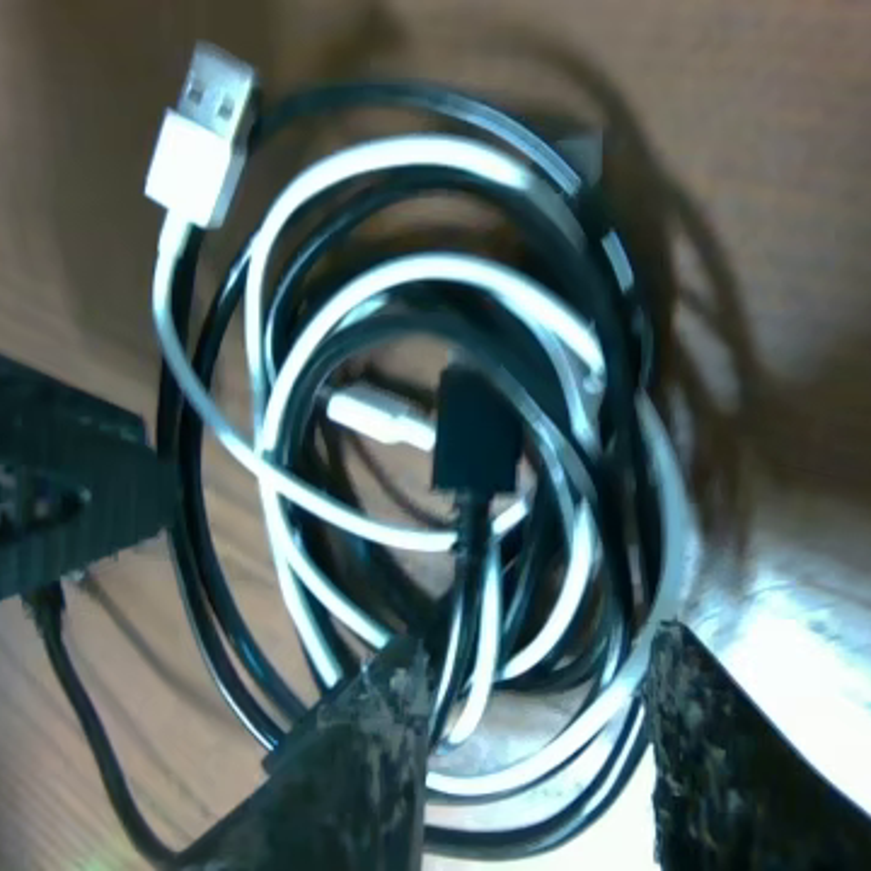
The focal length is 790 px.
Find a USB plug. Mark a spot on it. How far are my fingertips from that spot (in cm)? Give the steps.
Where the fingertips would meet: pixel (516, 720), depth ≈ 9.5 cm
USB plug: pixel (199, 153), depth ≈ 15.2 cm
Ahead = object depth - fingertip depth = 15.2 - 9.5 = 5.7 cm
Right of the fingertips ≈ -6.2 cm
Down from the fingertips ≈ -8.9 cm
Distance = √(ahead² + right² + down²) = √(5.7² + (-6.2)² + (-8.9)²) = 12.3 cm
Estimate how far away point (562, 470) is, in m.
0.123
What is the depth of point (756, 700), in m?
0.128
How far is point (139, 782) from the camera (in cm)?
21.8
